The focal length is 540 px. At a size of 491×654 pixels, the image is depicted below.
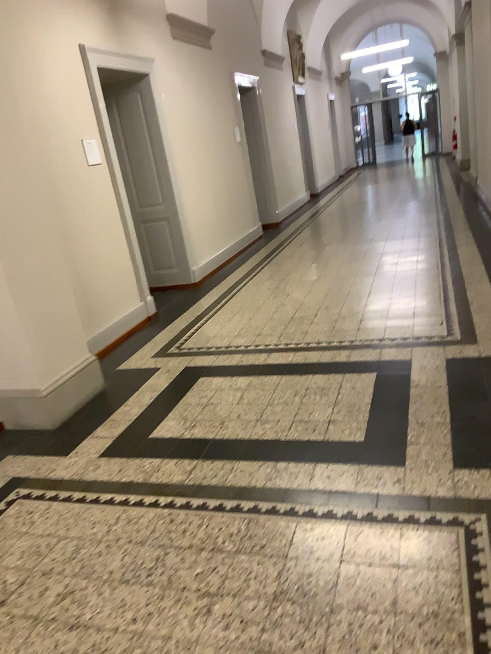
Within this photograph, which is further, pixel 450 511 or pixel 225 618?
pixel 450 511

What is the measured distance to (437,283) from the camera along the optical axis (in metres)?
4.87

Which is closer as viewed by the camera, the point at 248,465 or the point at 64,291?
the point at 248,465

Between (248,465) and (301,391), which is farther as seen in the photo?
(301,391)

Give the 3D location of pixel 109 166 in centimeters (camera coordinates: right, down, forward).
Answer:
(-123, -144, 492)

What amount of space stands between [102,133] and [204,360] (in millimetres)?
2340

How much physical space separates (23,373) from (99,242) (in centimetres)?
173

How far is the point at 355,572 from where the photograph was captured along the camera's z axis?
1.91 metres

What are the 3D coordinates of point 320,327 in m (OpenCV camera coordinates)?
(0.59, 0.02, 4.37)

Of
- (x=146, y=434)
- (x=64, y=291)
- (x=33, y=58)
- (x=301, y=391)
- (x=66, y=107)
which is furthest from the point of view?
(x=66, y=107)

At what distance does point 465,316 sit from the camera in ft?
13.3

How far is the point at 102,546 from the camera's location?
2.25 metres

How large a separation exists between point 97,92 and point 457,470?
14.3 feet

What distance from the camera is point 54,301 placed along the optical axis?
3488 millimetres

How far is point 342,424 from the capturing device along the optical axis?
9.50 feet

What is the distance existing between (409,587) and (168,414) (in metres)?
1.87

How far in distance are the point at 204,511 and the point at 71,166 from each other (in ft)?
10.7

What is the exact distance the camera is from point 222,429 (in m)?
3.05

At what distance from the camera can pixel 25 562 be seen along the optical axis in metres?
2.24

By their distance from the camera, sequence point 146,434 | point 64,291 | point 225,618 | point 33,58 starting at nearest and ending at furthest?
point 225,618 < point 146,434 < point 64,291 < point 33,58

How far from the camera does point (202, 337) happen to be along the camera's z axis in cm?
462

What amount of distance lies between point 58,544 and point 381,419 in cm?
167

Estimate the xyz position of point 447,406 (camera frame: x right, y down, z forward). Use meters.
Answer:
(1.06, 0.43, 2.88)
